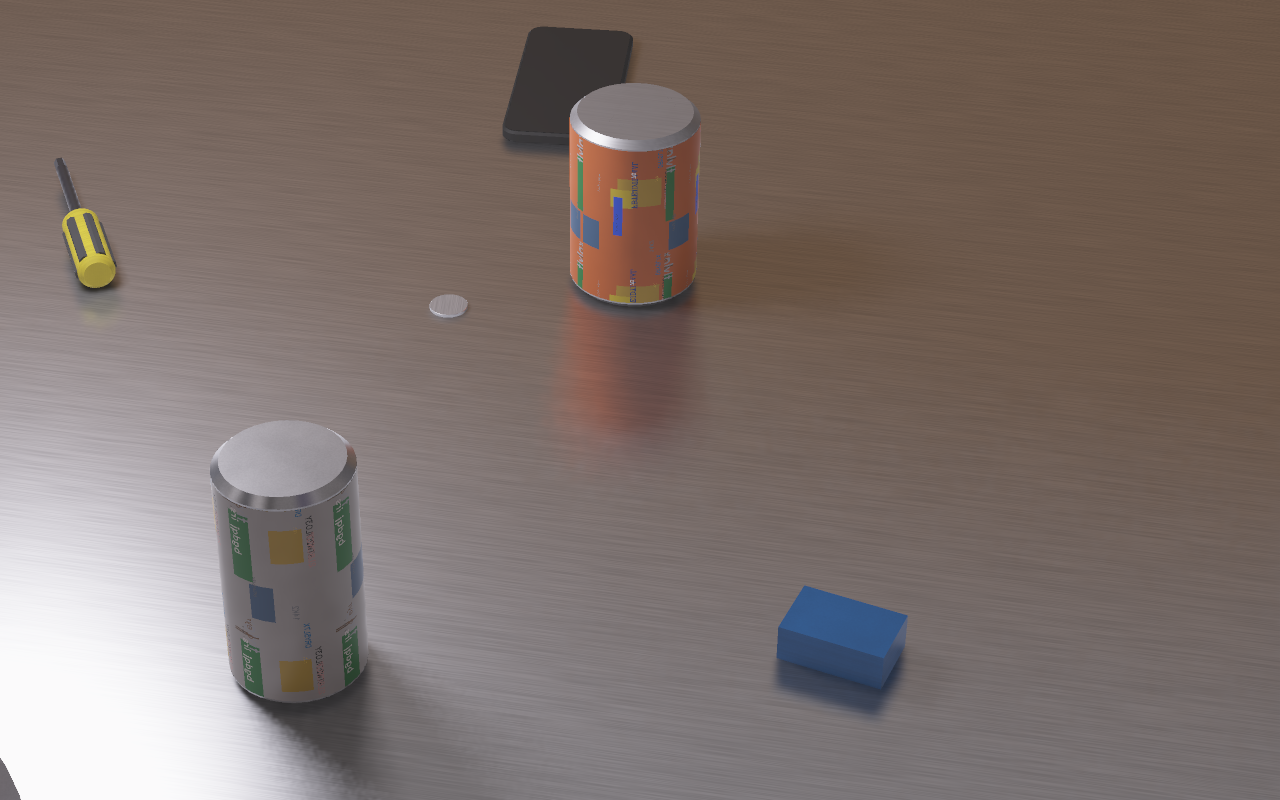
Q: From where this photo was taken, how far away is the can at (290, 560)?
A: Somewhere near 116 cm.
Q: From where this photo was taken, how far away is the phone at (561, 79)?
A: Somewhere near 170 cm.
Q: From where this photo was taken, how far away is the block at (842, 637)?
A: Somewhere near 123 cm.
Q: From where this photo was taken, how far away is the coin at (448, 306)?
A: Somewhere near 148 cm.
